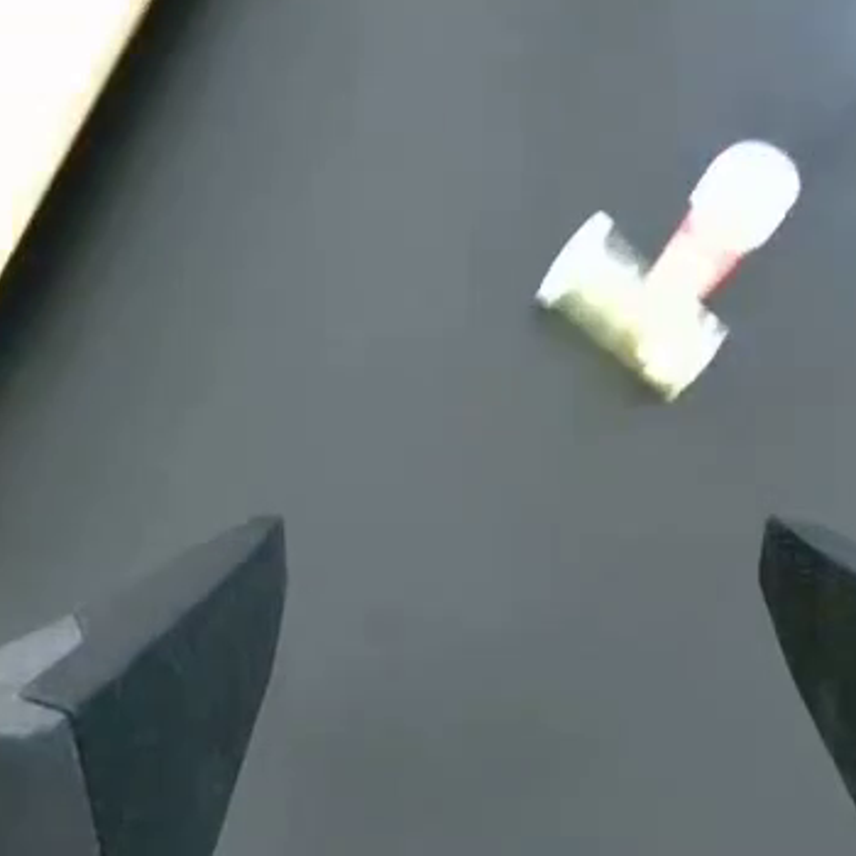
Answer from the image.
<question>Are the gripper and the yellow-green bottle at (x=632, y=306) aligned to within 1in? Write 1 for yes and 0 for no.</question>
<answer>0</answer>
